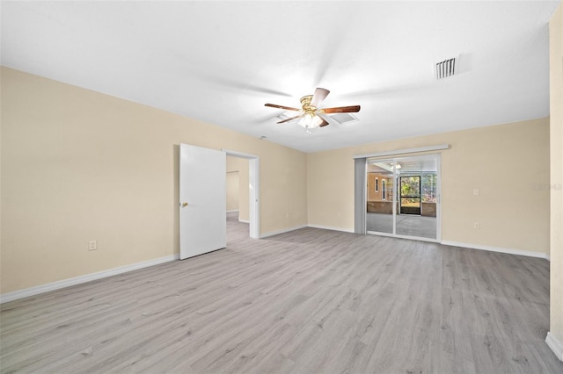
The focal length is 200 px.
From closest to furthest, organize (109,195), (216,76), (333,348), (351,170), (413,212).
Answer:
(333,348)
(216,76)
(109,195)
(351,170)
(413,212)

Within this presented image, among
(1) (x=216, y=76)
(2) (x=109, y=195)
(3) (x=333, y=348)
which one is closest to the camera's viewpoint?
(3) (x=333, y=348)

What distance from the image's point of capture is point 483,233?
4.04 metres

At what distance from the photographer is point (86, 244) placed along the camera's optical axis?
2605 mm

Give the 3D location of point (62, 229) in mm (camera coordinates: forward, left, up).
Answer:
(2449, 2723, -531)

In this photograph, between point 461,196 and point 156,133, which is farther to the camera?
point 461,196

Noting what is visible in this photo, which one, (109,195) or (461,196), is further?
(461,196)

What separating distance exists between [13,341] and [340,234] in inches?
213

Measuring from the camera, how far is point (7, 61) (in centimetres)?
207

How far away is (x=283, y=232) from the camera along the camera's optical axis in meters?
5.68

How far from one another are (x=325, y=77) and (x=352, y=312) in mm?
2570

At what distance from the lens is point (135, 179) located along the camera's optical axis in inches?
119

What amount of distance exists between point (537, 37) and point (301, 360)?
129 inches

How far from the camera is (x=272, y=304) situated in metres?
2.12

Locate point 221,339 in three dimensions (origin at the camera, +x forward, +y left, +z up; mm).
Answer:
(1612, 494, -1252)

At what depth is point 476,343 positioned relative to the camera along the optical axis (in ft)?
5.13

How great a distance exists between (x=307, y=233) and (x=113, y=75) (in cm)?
496

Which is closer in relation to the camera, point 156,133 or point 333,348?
point 333,348

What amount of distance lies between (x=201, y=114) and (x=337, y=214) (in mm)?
4585

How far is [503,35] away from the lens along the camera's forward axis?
1670 mm

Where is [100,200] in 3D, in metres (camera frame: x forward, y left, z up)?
(2.71, 2.49, -0.19)

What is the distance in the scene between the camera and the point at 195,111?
10.9 feet

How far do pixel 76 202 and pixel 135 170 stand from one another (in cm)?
77
